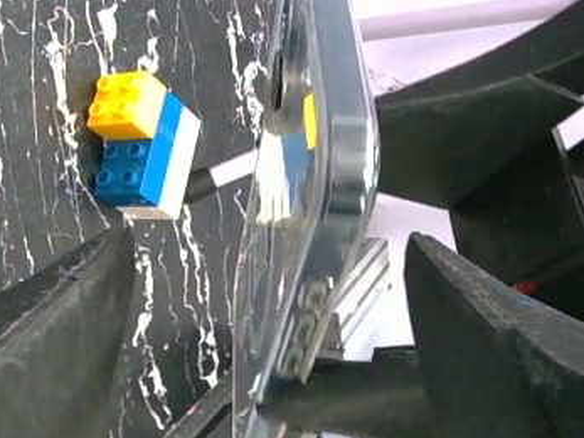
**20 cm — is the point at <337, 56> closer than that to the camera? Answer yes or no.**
yes

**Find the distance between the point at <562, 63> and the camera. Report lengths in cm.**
18.1 cm

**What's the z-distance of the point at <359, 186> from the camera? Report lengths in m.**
0.109 m

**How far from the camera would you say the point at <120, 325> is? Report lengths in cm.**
14.0 cm

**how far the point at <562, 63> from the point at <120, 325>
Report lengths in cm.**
13.6 cm

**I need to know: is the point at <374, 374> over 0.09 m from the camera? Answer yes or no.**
yes

